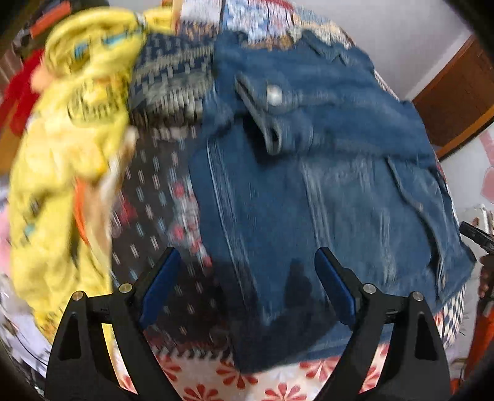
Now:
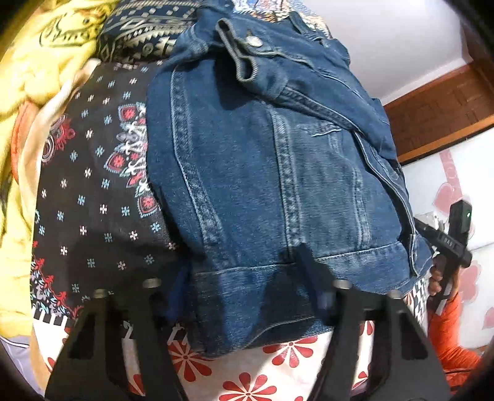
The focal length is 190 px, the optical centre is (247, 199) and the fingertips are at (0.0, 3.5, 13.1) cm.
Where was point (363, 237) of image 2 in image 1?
[389, 273]
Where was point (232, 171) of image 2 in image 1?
[272, 234]
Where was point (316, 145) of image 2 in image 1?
[347, 193]
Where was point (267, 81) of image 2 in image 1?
[293, 140]
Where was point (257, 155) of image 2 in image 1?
[293, 217]
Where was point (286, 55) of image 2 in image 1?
[309, 102]
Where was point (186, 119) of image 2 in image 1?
[227, 192]
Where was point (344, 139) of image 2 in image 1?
[376, 171]
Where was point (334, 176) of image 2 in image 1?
[363, 222]
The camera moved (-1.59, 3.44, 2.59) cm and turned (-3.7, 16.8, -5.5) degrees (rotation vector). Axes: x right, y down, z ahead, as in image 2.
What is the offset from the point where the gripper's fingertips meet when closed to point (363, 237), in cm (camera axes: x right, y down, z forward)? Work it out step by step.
Match in image 1: (389, 273)
Lens distortion: too large to triangulate
Depth by eye: about 12.6 cm
Right of the camera: about 9.0 cm
Down from the camera: about 3.0 cm
Offset = (right, down, depth) - fingertips = (9.0, 3.0, 12.6) - (0.0, 3.5, 13.1) = (9.0, -0.5, -0.5) cm
Would closing now pinch that exact spot? no
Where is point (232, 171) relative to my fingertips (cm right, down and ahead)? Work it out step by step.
Match in image 1: (272, 234)
Lens distortion: small
Without the rotation = (272, 234) rotated by (3.7, -16.8, 5.5) degrees = (213, 221)
Parallax in y = 221 - 171 = 50 px
Pixels from centre = 221 - 199 = 22 px
Depth = (focal length * move down - pixels from centre * move ahead) / parallax = (190 * 3.44 - 22 * 2.59) / 50 = (653.6 - 56.98) / 50 = 596.62 / 50 = 11.9 cm
Right of the camera = (x - centre x) * depth / focal length = (232 - 247) * 11.9 / 190 = -0.9 cm
Down from the camera = (y - centre y) * depth / focal length = (171 - 199) * 11.9 / 190 = -1.8 cm
Offset = (right, down, depth) - fingertips = (-0.9, -1.8, 11.9) - (0.0, 3.5, 13.1) = (-0.9, -5.3, -1.2) cm
Would closing now pinch that exact spot? no
